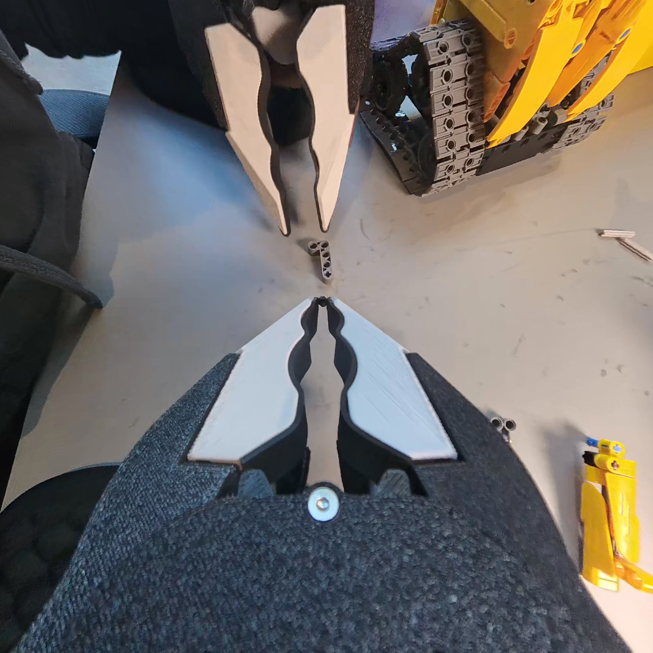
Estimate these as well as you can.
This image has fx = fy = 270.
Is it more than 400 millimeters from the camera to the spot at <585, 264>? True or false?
false
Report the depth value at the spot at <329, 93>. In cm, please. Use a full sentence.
Along the camera's viewing axis, the spot at <329, 93> is 14 centimeters out.
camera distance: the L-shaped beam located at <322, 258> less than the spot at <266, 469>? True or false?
false
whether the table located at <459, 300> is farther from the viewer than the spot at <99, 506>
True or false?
true
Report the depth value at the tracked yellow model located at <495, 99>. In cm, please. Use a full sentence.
The tracked yellow model located at <495, 99> has a depth from the camera of 17 centimeters.
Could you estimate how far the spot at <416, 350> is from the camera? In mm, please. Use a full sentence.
From the viewpoint of this photo, the spot at <416, 350> is 180 millimeters away.
